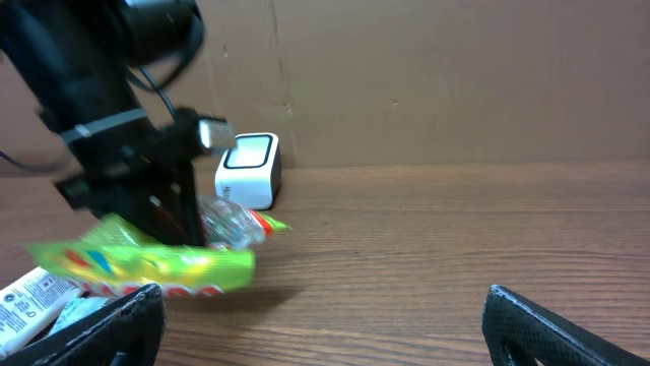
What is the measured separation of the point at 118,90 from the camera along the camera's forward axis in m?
0.232

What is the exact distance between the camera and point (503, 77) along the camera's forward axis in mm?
538

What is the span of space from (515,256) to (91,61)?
1.432 feet

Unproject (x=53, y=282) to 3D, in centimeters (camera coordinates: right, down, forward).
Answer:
(-28.3, 10.6, 34.3)

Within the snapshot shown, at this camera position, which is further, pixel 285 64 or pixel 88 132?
pixel 285 64

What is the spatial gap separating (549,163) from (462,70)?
0.746 feet

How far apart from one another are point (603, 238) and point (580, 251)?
47mm

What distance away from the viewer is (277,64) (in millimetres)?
584

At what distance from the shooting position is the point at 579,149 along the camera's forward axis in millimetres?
566

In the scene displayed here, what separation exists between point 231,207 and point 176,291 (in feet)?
0.316

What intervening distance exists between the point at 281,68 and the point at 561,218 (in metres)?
0.485

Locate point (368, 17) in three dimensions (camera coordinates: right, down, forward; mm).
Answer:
(75, -265, 531)

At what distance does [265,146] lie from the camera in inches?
21.53

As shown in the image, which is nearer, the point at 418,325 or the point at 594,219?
the point at 418,325

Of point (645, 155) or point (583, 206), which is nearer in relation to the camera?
point (583, 206)

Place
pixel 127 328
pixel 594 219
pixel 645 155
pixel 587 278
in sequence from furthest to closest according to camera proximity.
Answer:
pixel 645 155
pixel 594 219
pixel 587 278
pixel 127 328

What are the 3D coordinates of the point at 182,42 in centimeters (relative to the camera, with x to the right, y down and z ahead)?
(-11.4, -11.3, 26.7)

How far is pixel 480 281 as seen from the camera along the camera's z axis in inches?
13.51

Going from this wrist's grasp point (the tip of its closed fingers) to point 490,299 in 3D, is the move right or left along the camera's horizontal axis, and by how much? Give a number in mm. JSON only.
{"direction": "right", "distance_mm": 47}

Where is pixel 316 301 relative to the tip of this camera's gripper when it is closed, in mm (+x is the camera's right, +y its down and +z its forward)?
(-6, 89, 245)

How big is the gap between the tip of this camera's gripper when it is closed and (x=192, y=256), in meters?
0.163

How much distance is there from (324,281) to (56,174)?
0.752 m

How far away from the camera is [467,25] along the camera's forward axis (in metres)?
0.515

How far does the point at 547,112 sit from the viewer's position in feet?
1.800

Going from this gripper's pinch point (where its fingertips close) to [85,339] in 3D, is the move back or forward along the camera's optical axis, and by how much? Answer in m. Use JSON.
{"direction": "back", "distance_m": 0.030}

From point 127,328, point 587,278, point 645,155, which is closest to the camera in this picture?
point 127,328

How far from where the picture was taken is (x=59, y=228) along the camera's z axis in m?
0.527
